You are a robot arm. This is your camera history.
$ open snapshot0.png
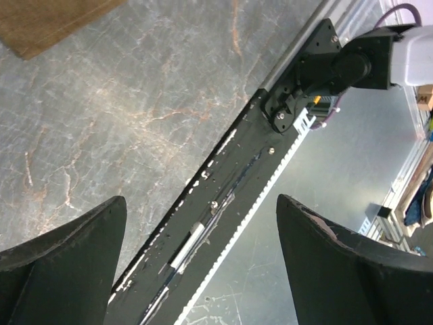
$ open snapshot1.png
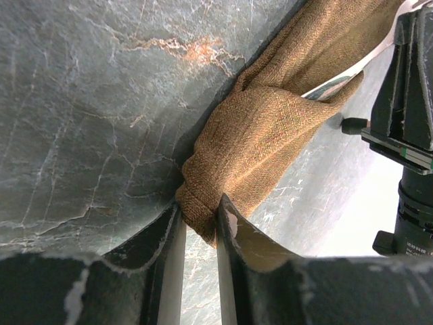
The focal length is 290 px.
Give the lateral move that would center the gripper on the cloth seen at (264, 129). right by 0.03m
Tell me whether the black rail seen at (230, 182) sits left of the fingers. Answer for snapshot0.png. nope
